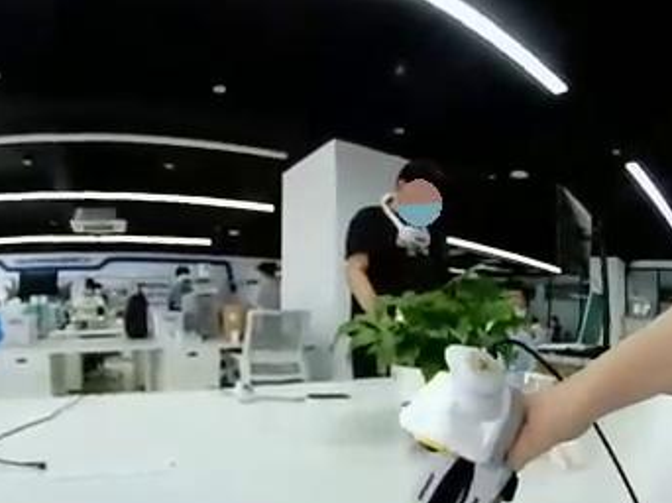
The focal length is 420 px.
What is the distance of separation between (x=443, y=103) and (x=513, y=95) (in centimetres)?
56.2

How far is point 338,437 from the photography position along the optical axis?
2.360 feet

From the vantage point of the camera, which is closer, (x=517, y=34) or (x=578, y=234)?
(x=578, y=234)

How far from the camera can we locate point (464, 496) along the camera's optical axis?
10.81 inches

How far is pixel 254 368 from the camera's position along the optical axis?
8.858 feet

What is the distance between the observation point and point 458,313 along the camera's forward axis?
748 millimetres

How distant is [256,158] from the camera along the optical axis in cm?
416.0

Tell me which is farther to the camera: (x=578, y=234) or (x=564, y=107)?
(x=564, y=107)

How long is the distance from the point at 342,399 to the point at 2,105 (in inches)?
126.70

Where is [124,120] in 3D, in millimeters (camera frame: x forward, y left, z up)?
(3036, 1664, 1178)

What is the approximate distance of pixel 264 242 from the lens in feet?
17.113

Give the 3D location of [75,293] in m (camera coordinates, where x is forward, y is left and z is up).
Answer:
(4.406, 3.184, -0.391)

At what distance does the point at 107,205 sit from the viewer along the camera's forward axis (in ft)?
15.276

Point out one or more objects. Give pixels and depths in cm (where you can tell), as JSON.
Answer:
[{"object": "person", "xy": [397, 258]}, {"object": "potted plant", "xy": [448, 319], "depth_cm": 75.1}, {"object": "black cable", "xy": [24, 464]}]

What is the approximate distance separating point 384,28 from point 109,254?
13.836 ft

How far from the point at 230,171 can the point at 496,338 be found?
13.502 ft

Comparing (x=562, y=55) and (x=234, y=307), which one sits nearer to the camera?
(x=562, y=55)

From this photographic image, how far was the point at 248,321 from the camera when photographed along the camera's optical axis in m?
2.687
